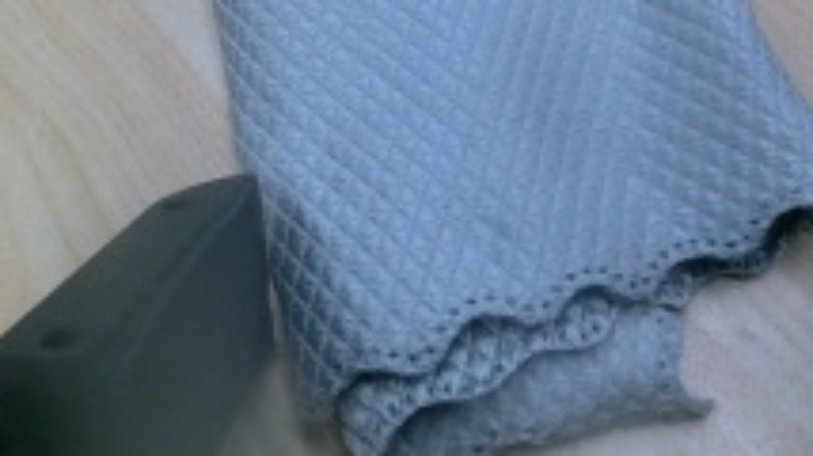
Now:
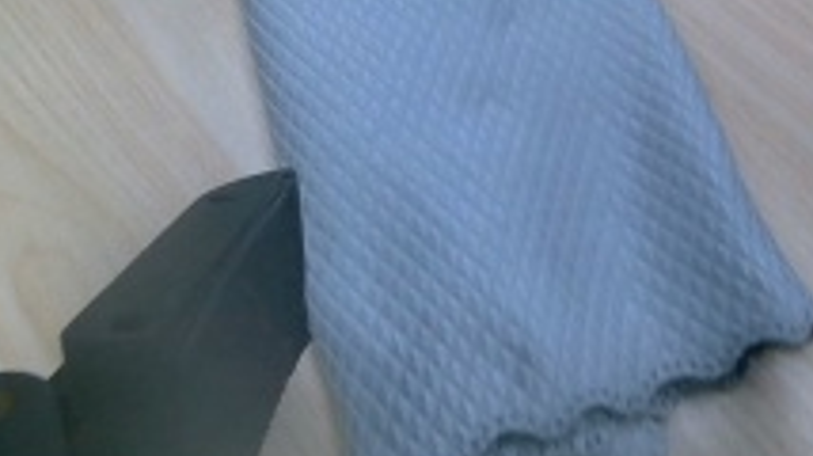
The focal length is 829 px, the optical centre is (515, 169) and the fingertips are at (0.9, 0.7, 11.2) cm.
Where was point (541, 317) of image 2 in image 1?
[524, 186]
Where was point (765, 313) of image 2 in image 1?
[797, 176]
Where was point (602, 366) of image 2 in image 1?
[598, 242]
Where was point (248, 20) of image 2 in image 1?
out of view
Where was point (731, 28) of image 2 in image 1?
out of view
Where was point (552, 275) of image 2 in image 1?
[538, 141]
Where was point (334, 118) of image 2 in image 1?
out of view
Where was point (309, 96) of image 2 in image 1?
out of view
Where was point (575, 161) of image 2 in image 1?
[565, 19]
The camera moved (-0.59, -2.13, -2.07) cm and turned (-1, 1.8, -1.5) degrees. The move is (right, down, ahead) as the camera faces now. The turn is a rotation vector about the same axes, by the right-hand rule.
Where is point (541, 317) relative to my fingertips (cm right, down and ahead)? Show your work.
Same point in image 1: (524, 186)
Lens distortion: small
Without the rotation = (524, 186) rotated by (1, -1.8, 1.5) degrees = (498, 171)
Disparity in y = 171 - 317 = -146 px
Pixels from centre = 171 - 169 = 2 px
Depth = (focal length × move down - pixels from centre × move ahead) / disparity = (829 × (-2.13) - 2 × (-2.07)) / (-146) = (-1765.77 - (-4.14)) / (-146) = -1761.63 / (-146) = 12.1 cm
Right of the camera = (x - centre x) × depth / focal length = (541 - 515) × 12.1 / 829 = 0.4 cm
Down from the camera = (y - centre y) × depth / focal length = (317 - 169) × 12.1 / 829 = 2.2 cm
From the fingertips = (right, down, depth) - fingertips = (0.4, 2.2, 12.1) - (0.9, 0.7, 11.2) = (-0.5, 1.5, 0.9) cm
If I closed now, would that point be between the fingertips? maybe
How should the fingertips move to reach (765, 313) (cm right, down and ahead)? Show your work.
Same point in image 1: (797, 176)
Lens distortion: small
Without the rotation = (797, 176) rotated by (1, -1.8, 1.5) degrees = (768, 168)
Disparity in y = 168 - 313 = -145 px
Pixels from centre = 168 - 169 = -1 px
Depth = (focal length × move down - pixels from centre × move ahead) / disparity = (829 × (-2.13) - (-1) × (-2.07)) / (-145) = (-1765.77 - 2.07) / (-145) = -1767.84 / (-145) = 12.2 cm
Right of the camera = (x - centre x) × depth / focal length = (765 - 515) × 12.2 / 829 = 3.7 cm
Down from the camera = (y - centre y) × depth / focal length = (313 - 169) × 12.2 / 829 = 2.1 cm
From the fingertips = (right, down, depth) - fingertips = (3.7, 2.1, 12.2) - (0.9, 0.7, 11.2) = (2.8, 1.4, 1.0) cm
If I closed now, would that point be between the fingertips? maybe
